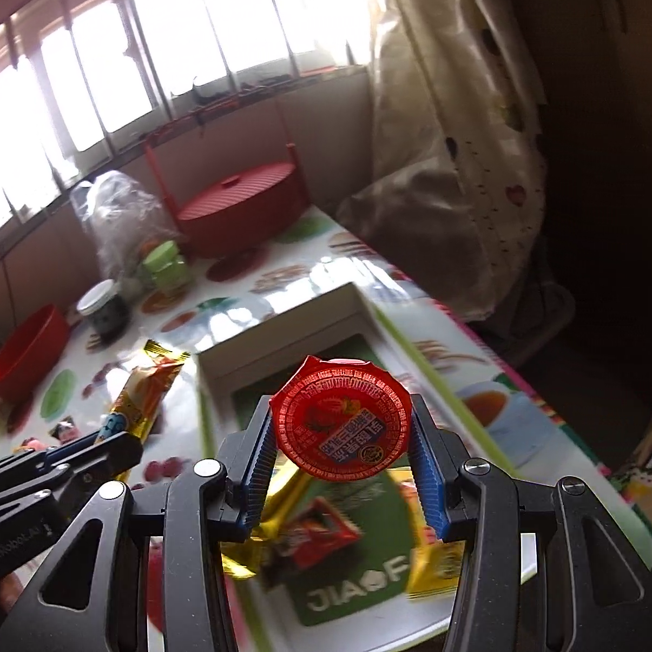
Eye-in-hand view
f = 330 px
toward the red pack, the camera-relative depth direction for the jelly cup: farther
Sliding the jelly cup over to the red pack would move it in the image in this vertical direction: down.
